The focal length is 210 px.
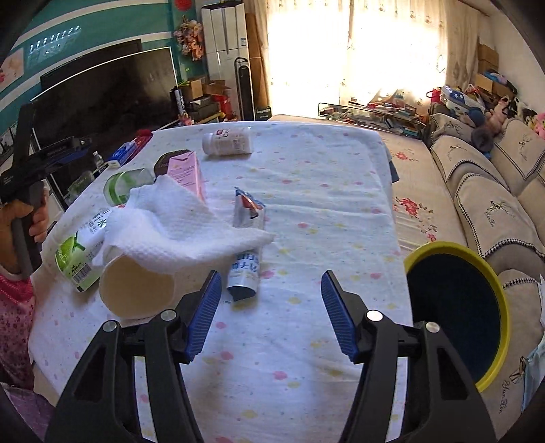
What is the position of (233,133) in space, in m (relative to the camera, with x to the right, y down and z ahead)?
(-0.062, -0.149, 0.322)

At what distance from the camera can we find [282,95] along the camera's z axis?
2.470 metres

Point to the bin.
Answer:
(497, 283)

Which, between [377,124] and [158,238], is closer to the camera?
[158,238]

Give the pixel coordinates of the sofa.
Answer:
[494,211]

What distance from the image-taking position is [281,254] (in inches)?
7.69

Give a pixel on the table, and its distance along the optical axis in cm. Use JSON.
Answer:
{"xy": [307, 341], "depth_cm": 13.7}

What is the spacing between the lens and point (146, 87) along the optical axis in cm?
137.8

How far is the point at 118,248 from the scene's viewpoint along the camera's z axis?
11.5cm

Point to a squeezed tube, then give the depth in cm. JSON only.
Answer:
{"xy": [246, 255], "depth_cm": 16.5}

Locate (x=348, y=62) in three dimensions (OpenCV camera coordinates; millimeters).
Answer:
(947, -1970, 1869)

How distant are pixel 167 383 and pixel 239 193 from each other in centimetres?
19.7

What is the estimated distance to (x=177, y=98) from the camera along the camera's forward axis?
1656mm

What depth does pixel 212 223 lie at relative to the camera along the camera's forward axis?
6.96 inches

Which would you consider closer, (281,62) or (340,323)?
(340,323)

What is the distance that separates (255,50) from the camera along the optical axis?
204.4 cm

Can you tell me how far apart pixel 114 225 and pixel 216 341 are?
13.8cm

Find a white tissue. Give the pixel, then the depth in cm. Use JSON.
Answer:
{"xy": [181, 225], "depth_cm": 16.7}

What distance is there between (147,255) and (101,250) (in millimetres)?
65

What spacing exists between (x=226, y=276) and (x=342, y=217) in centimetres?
14.0

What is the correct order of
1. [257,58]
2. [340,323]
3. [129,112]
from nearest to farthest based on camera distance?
1. [340,323]
2. [129,112]
3. [257,58]

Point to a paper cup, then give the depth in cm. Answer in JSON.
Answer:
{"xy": [136, 293], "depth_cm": 13.5}

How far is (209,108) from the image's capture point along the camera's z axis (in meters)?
1.925
